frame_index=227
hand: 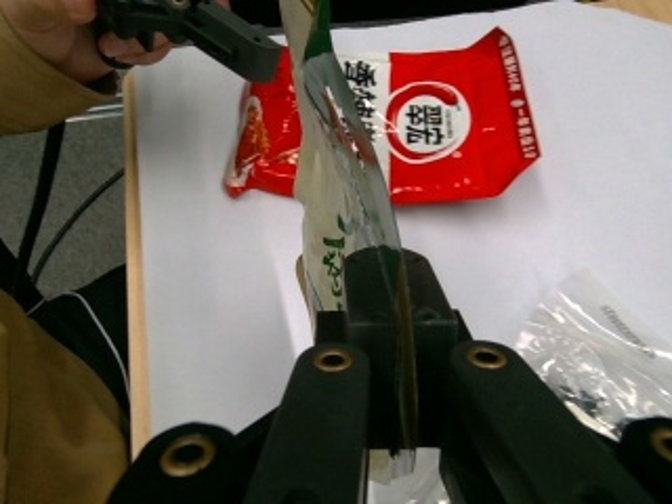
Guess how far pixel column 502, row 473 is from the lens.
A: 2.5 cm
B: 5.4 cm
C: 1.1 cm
B

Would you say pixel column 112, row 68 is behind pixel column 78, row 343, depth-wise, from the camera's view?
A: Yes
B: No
B

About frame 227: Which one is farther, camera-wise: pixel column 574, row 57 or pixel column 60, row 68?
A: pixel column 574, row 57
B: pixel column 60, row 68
A

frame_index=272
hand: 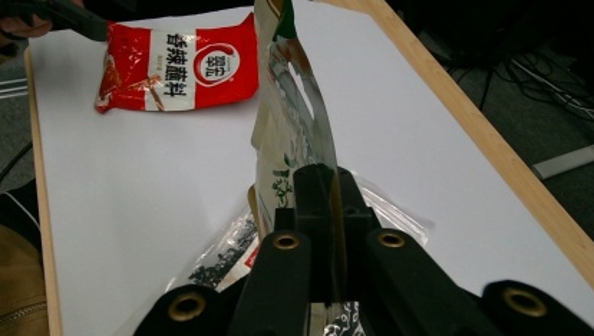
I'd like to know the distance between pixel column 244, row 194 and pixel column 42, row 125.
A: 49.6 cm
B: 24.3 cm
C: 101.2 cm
B

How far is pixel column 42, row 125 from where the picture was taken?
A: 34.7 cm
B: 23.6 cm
A

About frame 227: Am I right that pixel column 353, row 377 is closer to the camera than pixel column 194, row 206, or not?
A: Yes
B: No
A

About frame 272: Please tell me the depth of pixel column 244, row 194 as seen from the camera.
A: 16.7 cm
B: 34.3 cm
B

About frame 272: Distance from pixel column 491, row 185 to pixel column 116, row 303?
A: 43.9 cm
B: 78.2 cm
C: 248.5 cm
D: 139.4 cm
A

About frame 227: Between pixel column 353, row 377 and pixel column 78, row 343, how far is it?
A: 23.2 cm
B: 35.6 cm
B

